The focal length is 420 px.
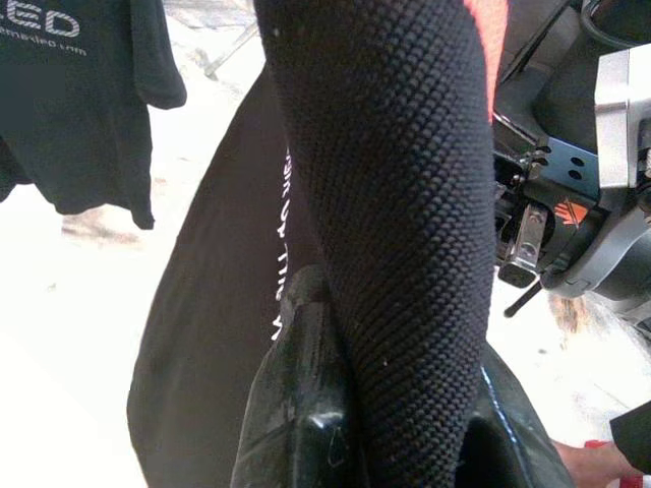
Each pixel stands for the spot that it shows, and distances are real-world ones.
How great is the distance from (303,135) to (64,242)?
99.8 centimetres

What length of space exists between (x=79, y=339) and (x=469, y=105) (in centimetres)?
92.0

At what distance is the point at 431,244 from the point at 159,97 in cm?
53.8

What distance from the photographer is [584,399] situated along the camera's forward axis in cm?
107.7

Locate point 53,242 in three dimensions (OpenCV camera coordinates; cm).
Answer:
(-59.1, -0.1, 87.5)

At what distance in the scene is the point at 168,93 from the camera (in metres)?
0.51

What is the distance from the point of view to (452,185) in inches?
2.16

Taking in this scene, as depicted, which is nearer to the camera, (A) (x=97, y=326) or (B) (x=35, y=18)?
(B) (x=35, y=18)

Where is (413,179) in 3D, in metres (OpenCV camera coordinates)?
(0.011, -0.008, 0.054)

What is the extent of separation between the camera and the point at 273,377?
0.208ft

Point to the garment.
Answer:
(219, 275)

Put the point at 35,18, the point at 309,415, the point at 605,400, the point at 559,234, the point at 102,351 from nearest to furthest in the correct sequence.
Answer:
the point at 309,415, the point at 559,234, the point at 35,18, the point at 102,351, the point at 605,400

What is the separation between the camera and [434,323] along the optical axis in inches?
2.17

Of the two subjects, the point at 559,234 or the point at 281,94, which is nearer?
the point at 281,94

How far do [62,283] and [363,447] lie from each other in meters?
0.96

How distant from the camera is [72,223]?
2.978 ft

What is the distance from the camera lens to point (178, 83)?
0.51 m

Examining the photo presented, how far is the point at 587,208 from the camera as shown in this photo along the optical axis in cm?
15.8
